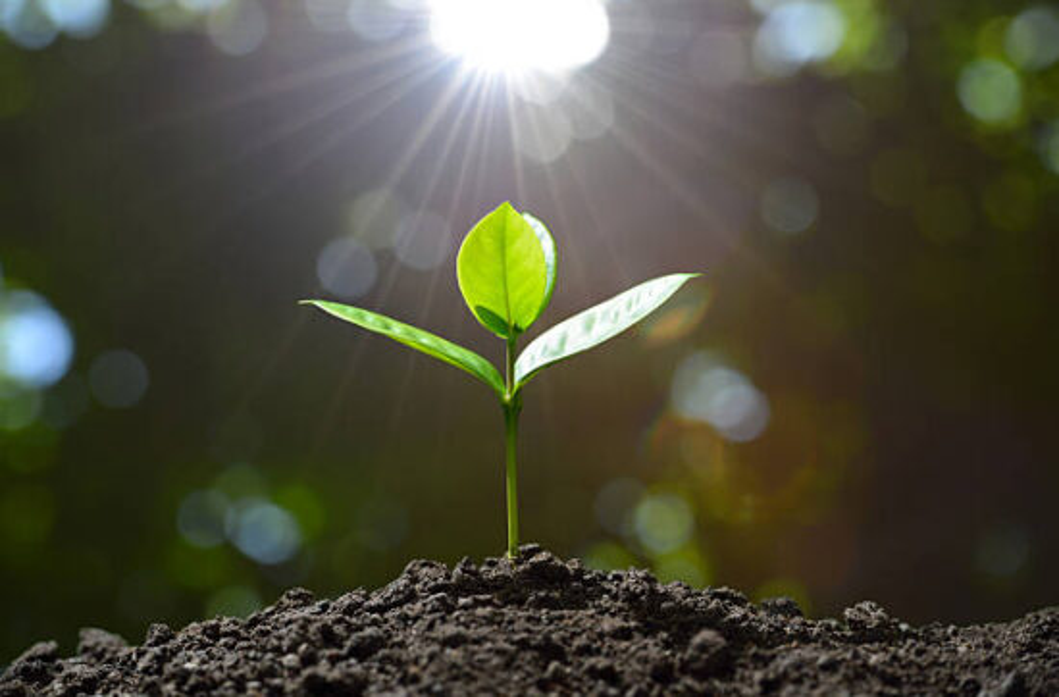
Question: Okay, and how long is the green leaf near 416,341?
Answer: Approximately 0.056 metres

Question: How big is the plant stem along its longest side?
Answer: Approximately 0.059 metres

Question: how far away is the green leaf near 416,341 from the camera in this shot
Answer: Approximately 0.348 metres

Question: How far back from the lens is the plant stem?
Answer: Approximately 0.361 metres

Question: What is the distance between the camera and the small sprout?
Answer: Approximately 0.370 metres

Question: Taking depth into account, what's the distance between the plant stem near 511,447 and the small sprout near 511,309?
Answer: Approximately 0.038 metres

